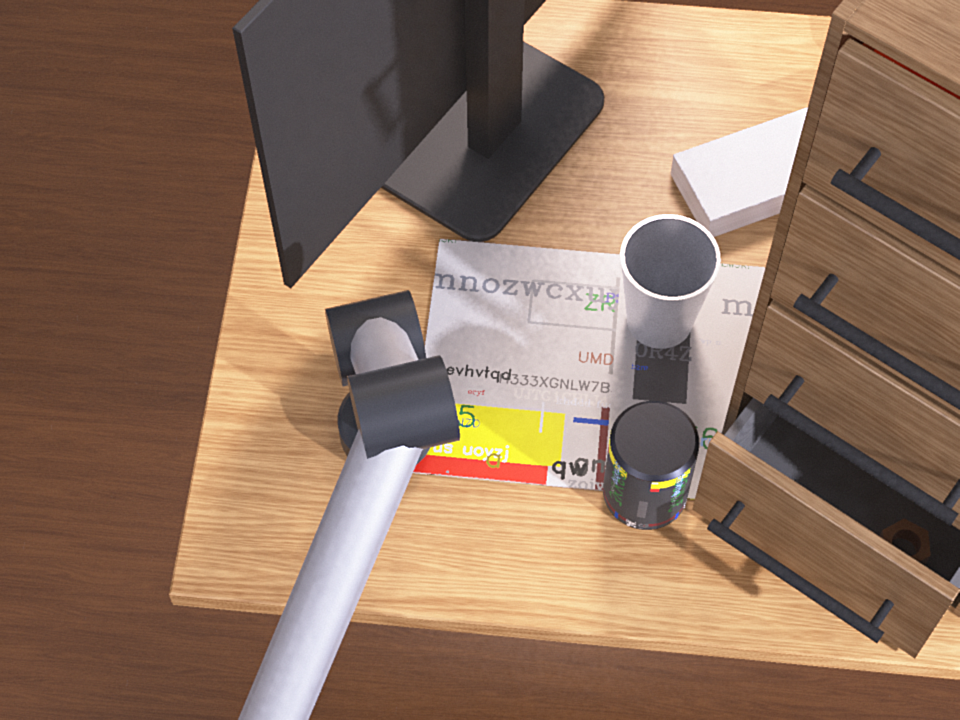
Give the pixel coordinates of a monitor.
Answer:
[382, 100]

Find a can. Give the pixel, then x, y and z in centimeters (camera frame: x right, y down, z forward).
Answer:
(650, 464), at (13.9, 8.5, 145.7)

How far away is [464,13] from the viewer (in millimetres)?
1554

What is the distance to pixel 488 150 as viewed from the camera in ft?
5.61

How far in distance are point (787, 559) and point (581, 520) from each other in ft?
0.59

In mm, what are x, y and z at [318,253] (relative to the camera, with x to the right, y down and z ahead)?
(-141, -93, 1564)

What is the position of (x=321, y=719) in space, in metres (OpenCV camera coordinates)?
(-0.215, 0.488, 2.428)

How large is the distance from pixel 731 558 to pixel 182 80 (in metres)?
1.68

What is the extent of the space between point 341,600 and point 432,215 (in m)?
0.51

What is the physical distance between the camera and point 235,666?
2.46 metres

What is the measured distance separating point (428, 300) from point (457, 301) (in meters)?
0.03

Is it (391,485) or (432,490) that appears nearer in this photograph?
(391,485)

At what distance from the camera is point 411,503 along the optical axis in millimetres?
1564

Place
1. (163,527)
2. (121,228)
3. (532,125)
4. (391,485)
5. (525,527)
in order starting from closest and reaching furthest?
1. (391,485)
2. (525,527)
3. (532,125)
4. (163,527)
5. (121,228)

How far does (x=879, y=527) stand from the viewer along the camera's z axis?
1.54 m

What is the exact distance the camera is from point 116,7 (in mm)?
3004

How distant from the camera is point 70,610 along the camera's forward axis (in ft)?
8.21

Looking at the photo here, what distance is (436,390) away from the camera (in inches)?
50.03

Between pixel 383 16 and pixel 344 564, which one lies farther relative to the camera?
pixel 383 16
